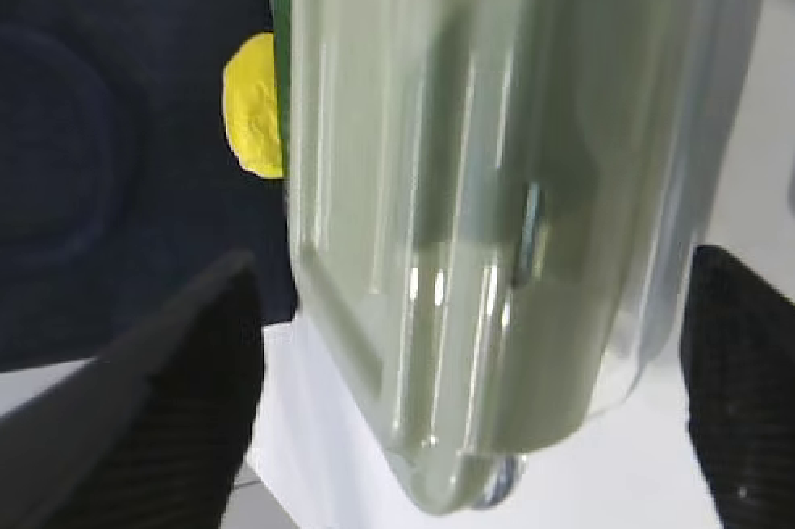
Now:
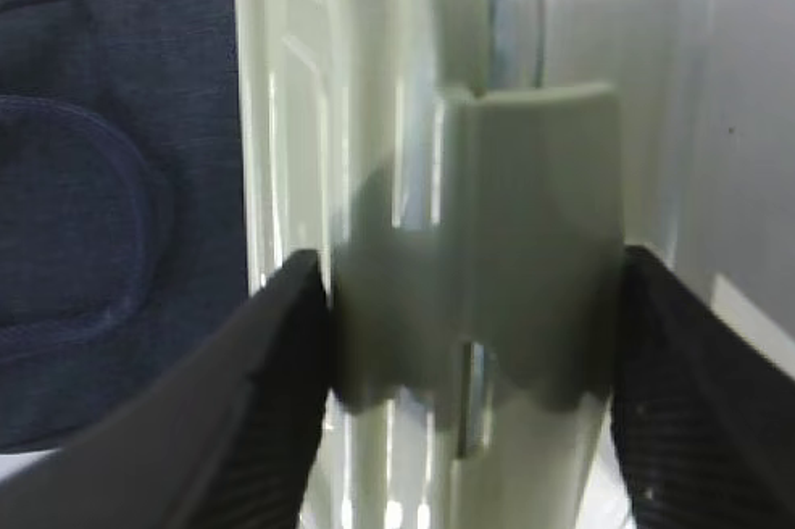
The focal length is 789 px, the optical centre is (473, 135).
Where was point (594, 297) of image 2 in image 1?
moved
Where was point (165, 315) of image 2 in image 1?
[131, 240]
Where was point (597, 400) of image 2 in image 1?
moved
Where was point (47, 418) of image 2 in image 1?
[12, 340]
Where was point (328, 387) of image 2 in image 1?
moved
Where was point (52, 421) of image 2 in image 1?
[16, 343]
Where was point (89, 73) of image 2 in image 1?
[49, 3]
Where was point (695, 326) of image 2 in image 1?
on the gripper
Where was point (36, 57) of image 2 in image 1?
out of view
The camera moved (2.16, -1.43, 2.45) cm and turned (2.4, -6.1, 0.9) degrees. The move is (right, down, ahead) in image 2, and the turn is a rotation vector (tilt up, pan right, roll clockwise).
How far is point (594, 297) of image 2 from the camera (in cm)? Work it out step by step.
Same point in image 1: it moved, so can't triangulate
Depth ≈ 9.7 cm
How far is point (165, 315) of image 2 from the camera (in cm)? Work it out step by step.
Same point in image 1: (131, 240)
Lens distortion: small
Corrected for the turn = (131, 240) rotated by (-2.4, 6.1, -0.9) degrees = (227, 274)
Parallax in x = 227 - 165 = 62 px
Pixels from centre = 227 - 473 = -246 px
Depth = (focal length · move right - pixels from centre · move ahead) / parallax = (789 · 2.16 - (-246) · 2.45) / 62 = (1704.24 - (-602.7)) / 62 = 2306.94 / 62 = 37.2 cm
